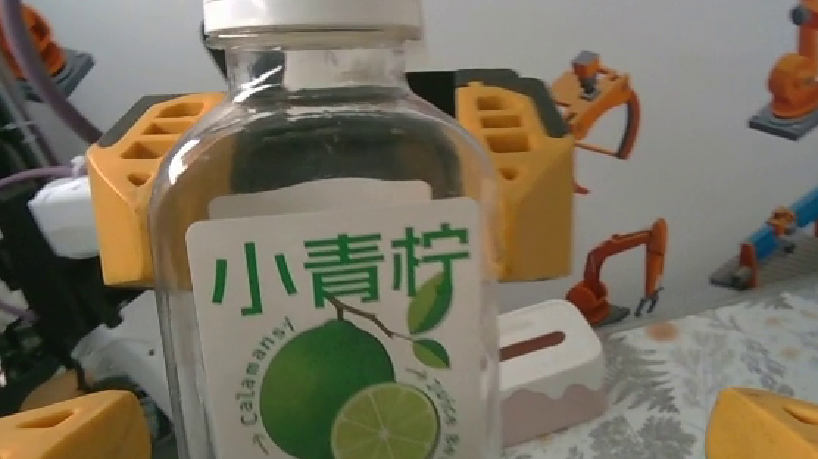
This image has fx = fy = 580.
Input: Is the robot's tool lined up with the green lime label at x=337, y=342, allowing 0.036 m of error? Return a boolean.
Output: true
